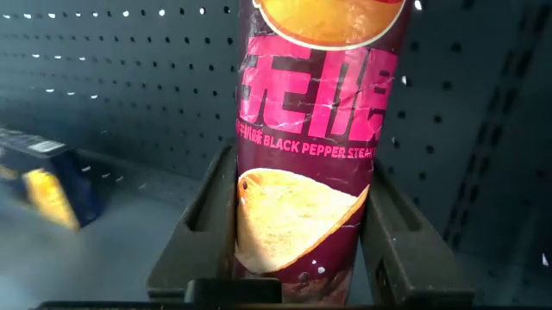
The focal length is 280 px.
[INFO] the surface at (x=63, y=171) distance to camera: 0.32 m
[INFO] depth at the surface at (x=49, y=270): 0.31 m
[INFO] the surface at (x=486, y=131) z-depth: 0.19 m
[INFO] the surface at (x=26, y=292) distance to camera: 0.29 m
